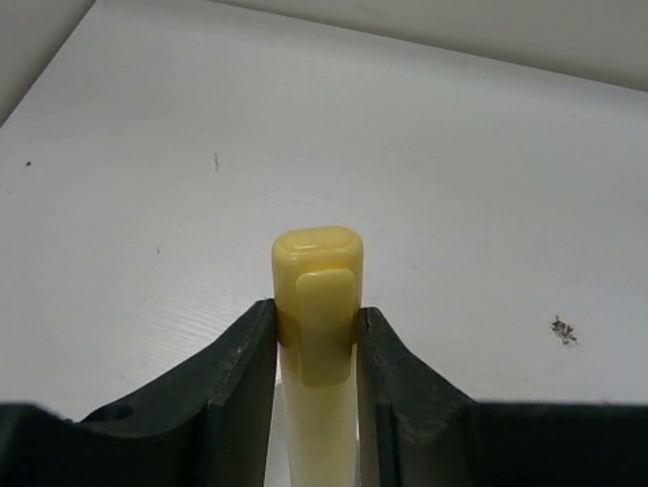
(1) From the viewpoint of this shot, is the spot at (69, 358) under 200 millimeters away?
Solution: no
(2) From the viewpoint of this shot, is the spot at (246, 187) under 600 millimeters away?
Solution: yes
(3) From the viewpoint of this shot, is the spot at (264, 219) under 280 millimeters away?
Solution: no
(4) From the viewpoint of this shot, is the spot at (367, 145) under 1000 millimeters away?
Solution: yes
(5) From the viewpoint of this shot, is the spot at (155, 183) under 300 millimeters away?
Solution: no
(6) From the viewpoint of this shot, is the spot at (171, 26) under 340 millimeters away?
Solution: no
